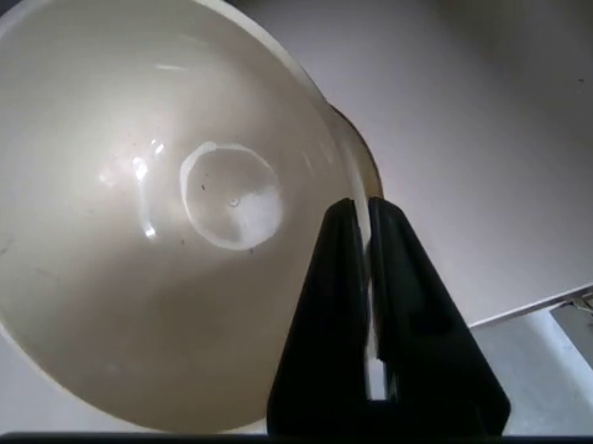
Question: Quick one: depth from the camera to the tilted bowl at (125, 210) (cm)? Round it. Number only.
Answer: 18

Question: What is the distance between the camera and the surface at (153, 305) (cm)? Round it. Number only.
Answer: 17

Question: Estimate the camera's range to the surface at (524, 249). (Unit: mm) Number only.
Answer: 154

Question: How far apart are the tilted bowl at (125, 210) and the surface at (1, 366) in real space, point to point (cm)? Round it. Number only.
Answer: 12

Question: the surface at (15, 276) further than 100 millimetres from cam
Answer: yes

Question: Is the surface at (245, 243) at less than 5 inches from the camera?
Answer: no

